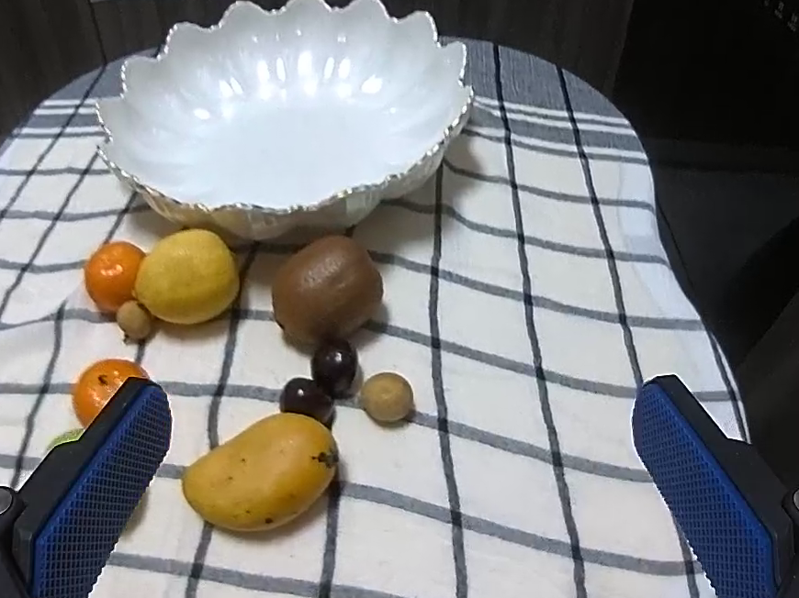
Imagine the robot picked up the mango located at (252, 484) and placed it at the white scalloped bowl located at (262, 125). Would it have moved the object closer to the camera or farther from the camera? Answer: farther
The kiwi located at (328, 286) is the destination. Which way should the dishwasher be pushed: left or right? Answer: left
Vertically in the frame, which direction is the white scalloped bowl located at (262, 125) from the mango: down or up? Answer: up
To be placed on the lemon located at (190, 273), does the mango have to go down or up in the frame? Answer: up
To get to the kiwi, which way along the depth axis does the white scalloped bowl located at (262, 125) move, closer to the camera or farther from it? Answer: closer
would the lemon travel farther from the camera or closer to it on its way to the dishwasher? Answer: farther
